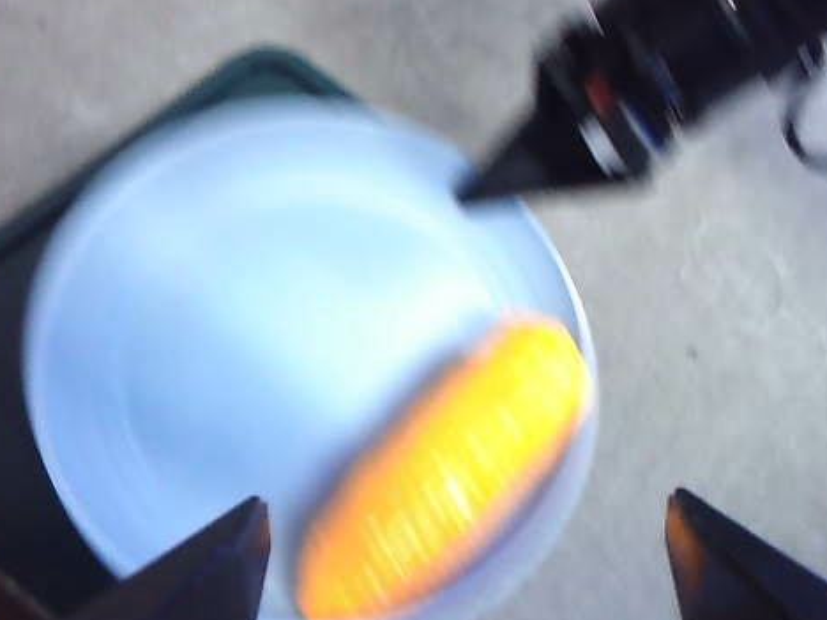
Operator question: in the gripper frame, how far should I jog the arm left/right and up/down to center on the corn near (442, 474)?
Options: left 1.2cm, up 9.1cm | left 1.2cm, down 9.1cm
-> left 1.2cm, down 9.1cm
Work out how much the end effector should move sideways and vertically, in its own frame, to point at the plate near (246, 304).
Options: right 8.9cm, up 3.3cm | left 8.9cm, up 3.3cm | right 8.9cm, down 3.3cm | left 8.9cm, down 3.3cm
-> left 8.9cm, down 3.3cm
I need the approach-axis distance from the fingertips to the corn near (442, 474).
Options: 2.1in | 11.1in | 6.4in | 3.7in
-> 6.4in
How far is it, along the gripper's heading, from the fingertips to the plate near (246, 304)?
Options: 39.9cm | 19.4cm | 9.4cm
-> 19.4cm
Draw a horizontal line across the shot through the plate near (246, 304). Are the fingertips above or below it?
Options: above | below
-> below
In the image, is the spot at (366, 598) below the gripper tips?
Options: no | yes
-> yes
